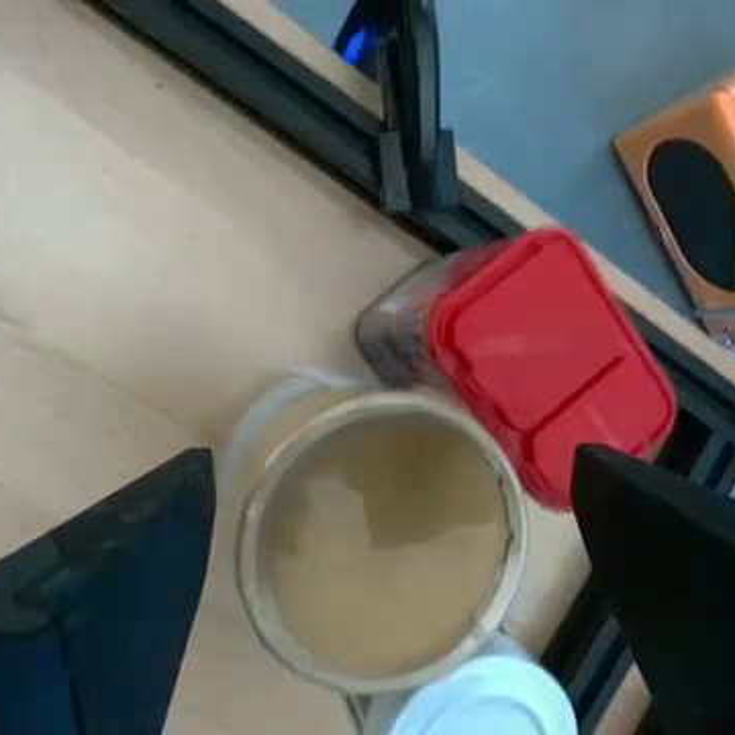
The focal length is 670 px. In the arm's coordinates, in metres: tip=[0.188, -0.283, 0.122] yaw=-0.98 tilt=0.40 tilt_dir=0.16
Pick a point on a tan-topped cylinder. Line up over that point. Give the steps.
Tan-topped cylinder: at (380, 533)
Where the gripper would land: (363, 462)
Error right in the picture: about 0.004 m
Error up in the picture: about -0.014 m
Picture right, in the arm's axes = (cos(yaw), sin(yaw)) = (cos(-0.98), sin(-0.98)) = (0.557, -0.830)
Picture up, in the arm's axes = (-sin(yaw), cos(yaw)) = (0.830, 0.557)
Move = error right * picture right + error up * picture up = 0.004 * (0.557, -0.830) + (-0.014) * (0.830, 0.557) = (-0.009, -0.011) m
Goal = tip + move = (0.188, -0.283) + (-0.009, -0.011) = (0.179, -0.294) m
Length of the move = sqrt((-0.009)^2 + (-0.011)^2) = 0.014 m
Lined up already (within 0.02 m)? 0.014 < 0.02, so yes
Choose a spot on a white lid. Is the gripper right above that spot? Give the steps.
White lid: at (472, 703)
Where the gripper would land: (363, 462)
Error right in the picture: about 0.024 m
Error up in the picture: about -0.051 m
Picture right, in the arm's axes = (cos(yaw), sin(yaw)) = (cos(-0.98), sin(-0.98)) = (0.557, -0.830)
Picture up, in the arm's axes = (-sin(yaw), cos(yaw)) = (0.830, 0.557)
Move = error right * picture right + error up * picture up = 0.024 * (0.557, -0.830) + (-0.051) * (0.830, 0.557) = (-0.029, -0.048) m
Goal = tip + move = (0.188, -0.283) + (-0.029, -0.048) = (0.159, -0.331) m
Length of the move = sqrt((-0.029)^2 + (-0.048)^2) = 0.056 m
Lined up (within 0.02 m)? 0.056 >= 0.02, so no
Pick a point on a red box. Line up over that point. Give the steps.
Red box: at (552, 388)
Where the gripper would land: (363, 462)
Error right in the picture: about 0.055 m
Error up in the picture: about 0.014 m
Picture right, in the arm's axes = (cos(yaw), sin(yaw)) = (cos(-0.98), sin(-0.98)) = (0.557, -0.830)
Picture up, in the arm's axes = (-sin(yaw), cos(yaw)) = (0.830, 0.557)
Move = error right * picture right + error up * picture up = 0.055 * (0.557, -0.830) + 0.014 * (0.830, 0.557) = (0.042, -0.038) m
Goal = tip + move = (0.188, -0.283) + (0.042, -0.038) = (0.230, -0.321) m
Length of the move = sqrt(0.042^2 + (-0.038)^2) = 0.057 m
Lined up already (within 0.02 m)? 0.057 >= 0.02, so no
